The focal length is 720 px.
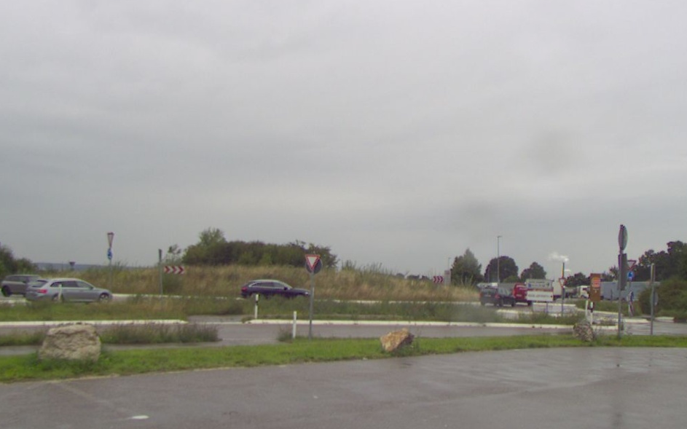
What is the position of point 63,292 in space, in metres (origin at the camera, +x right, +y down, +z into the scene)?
(-15.08, 4.06, 38.46)

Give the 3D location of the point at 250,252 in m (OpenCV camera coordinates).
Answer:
(-8.57, 3.37, 66.16)

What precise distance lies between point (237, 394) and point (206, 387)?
1.90ft

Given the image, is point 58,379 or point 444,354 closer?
point 58,379

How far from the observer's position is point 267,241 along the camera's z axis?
70.7 meters

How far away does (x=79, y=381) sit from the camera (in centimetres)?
902

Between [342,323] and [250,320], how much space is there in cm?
433

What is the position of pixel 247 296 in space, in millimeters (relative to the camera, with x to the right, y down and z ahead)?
(-5326, 4341, 39519)

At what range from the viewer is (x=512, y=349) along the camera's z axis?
47.2ft

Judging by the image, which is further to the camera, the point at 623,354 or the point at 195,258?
the point at 195,258

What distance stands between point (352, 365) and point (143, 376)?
11.0 ft

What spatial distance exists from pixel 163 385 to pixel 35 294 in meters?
27.3

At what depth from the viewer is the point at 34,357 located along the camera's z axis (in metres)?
10.1

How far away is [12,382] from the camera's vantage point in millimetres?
8839

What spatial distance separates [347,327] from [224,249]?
120 feet

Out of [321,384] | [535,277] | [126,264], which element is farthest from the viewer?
[126,264]

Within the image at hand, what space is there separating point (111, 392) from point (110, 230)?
100ft

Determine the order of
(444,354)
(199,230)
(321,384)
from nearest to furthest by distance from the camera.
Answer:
(321,384) → (444,354) → (199,230)

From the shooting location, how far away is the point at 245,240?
7124cm

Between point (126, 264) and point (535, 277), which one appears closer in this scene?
point (535, 277)

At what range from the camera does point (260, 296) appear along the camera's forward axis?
39.9m

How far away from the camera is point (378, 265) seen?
68938 mm

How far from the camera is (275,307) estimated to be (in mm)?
38190
